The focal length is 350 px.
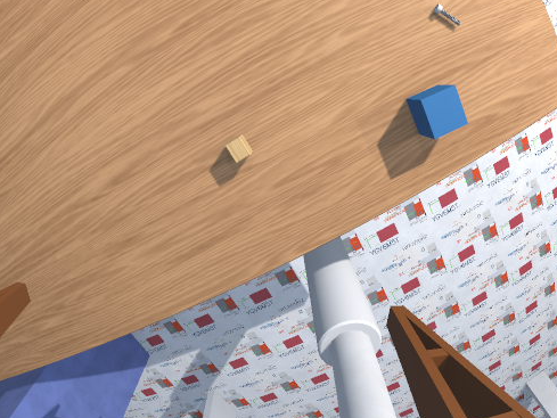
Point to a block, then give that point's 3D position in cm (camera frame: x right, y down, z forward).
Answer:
(238, 148), at (-4.1, -6.3, 36.2)

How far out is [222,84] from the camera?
36.6cm

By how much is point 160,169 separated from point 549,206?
1413mm

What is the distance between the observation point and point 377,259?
116.5 centimetres

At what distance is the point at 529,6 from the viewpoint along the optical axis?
327mm

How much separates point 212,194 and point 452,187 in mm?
951

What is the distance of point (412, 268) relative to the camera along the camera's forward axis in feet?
3.871

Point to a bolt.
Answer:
(445, 14)

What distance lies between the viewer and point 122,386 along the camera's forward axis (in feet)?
3.475

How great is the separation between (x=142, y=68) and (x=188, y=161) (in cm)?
12.0

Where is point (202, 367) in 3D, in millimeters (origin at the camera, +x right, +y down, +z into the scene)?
(-306, 649, 1320)

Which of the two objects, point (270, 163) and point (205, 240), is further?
point (205, 240)

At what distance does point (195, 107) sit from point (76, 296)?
33.1 centimetres

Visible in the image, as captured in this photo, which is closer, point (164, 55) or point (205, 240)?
point (164, 55)

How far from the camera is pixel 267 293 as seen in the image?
120.3 centimetres

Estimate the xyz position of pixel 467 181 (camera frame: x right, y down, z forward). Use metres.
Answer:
(0.643, -0.085, 1.081)

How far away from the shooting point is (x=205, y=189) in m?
0.404

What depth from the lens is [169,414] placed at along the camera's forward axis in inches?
56.33
